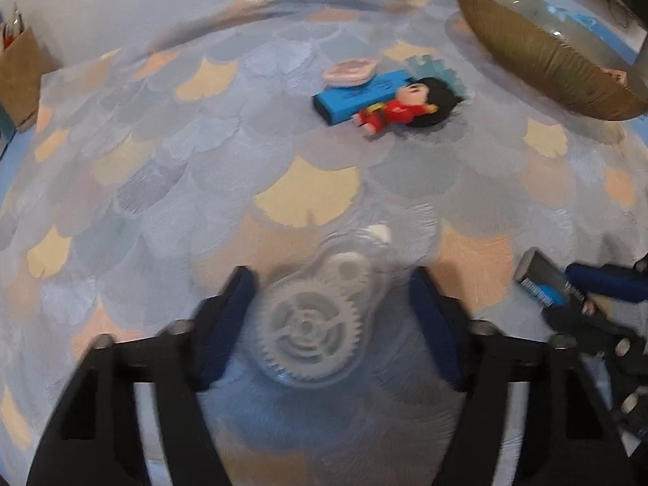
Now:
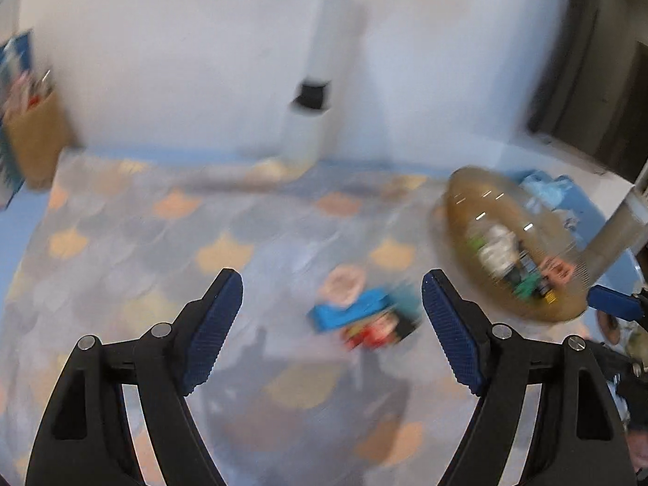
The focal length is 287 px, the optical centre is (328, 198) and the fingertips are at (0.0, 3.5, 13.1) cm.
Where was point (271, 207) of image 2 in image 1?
[256, 28]
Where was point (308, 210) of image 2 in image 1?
[298, 23]
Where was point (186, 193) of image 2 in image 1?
[165, 49]
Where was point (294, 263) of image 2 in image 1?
[287, 64]
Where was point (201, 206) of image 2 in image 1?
[181, 52]
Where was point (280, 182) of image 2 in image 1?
[262, 4]
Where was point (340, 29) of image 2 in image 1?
out of view
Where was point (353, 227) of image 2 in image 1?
[355, 29]
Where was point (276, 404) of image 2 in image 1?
[282, 223]
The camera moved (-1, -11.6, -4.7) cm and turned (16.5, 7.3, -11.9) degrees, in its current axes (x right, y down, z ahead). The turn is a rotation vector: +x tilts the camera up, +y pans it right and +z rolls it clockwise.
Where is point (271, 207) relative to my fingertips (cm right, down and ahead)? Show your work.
Match in image 1: (256, 28)
Lens distortion: too large to triangulate
Depth ≈ 31.5 cm
Right of the camera = (x - centre x) * depth / focal length = (271 - 328) * 31.5 / 287 = -6.3 cm
Down from the camera = (y - centre y) * depth / focal length = (207 - 198) * 31.5 / 287 = 1.0 cm
From the fingertips = (right, down, depth) - fingertips = (-6.3, 1.0, 31.5) - (0.0, 3.5, 13.1) = (-6.3, -2.5, 18.4) cm
Between the fingers? no
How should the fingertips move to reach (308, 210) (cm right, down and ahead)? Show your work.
Match in image 1: (298, 23)
Lens distortion: too large to triangulate
Depth ≈ 32.3 cm
Right of the camera = (x - centre x) * depth / focal length = (308 - 328) * 32.3 / 287 = -2.3 cm
Down from the camera = (y - centre y) * depth / focal length = (210 - 198) * 32.3 / 287 = 1.4 cm
From the fingertips = (right, down, depth) - fingertips = (-2.3, 1.4, 32.3) - (0.0, 3.5, 13.1) = (-2.3, -2.1, 19.2) cm
Between the fingers? no
